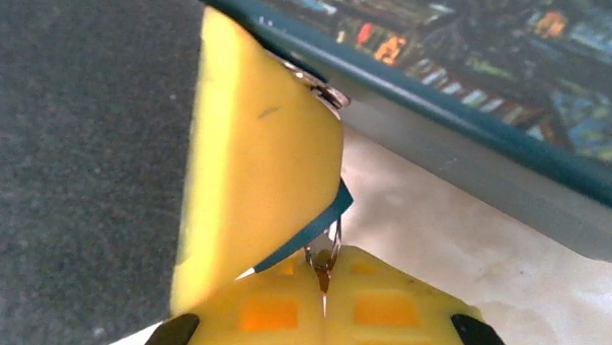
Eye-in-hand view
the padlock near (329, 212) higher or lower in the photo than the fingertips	Higher.
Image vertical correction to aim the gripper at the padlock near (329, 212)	Up.
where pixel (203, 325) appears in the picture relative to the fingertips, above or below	Below.
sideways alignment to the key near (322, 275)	1 mm left.
